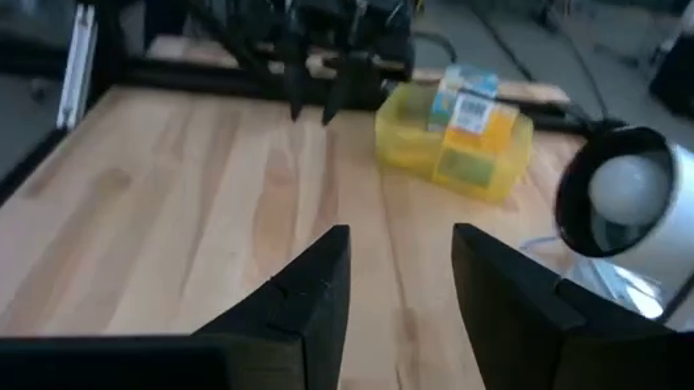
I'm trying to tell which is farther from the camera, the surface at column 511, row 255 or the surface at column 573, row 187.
The surface at column 573, row 187.

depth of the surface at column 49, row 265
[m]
0.376 m.

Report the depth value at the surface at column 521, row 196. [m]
0.537 m.

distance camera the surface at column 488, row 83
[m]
0.525 m.

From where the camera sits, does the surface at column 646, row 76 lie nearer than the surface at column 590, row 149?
No.

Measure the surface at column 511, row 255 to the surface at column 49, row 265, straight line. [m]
0.410 m.

